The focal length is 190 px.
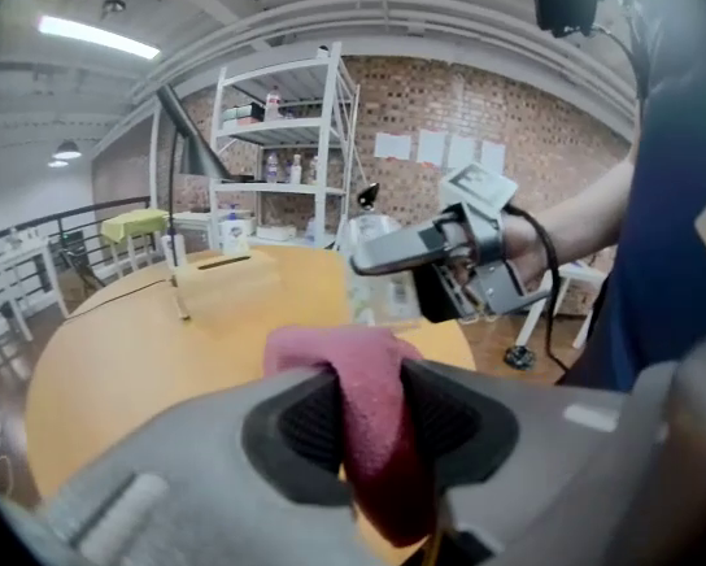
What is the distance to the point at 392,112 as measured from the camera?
1.21m

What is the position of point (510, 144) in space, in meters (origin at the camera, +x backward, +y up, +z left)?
(-1.075, 1.115, -1.286)

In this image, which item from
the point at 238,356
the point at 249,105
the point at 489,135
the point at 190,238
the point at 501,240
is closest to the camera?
the point at 501,240

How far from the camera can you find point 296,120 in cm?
90.8

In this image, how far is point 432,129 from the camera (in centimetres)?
119.6

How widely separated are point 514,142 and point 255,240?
7.297 ft

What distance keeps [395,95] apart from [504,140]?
3.215 ft

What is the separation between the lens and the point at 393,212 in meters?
1.54

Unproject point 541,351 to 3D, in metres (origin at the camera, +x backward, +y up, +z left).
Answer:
(-1.172, -0.607, -1.527)

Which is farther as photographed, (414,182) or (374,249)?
(414,182)

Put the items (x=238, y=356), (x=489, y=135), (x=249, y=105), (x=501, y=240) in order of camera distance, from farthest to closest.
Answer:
(x=489, y=135) > (x=249, y=105) > (x=238, y=356) > (x=501, y=240)

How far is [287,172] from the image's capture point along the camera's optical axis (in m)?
1.56

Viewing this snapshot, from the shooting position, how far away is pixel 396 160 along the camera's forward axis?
4.491 feet

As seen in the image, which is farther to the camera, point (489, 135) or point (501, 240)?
point (489, 135)

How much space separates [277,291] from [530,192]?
1990mm

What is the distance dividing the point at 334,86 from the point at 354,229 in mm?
1222

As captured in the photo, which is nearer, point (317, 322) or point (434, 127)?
point (317, 322)

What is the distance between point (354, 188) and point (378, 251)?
1.59m

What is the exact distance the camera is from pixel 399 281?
0.16m

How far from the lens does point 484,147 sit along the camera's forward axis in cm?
114.8

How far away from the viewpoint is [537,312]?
1.07 meters

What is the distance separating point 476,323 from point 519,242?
5.705 feet

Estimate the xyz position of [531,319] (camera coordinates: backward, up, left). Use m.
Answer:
(-1.109, -0.305, -1.293)
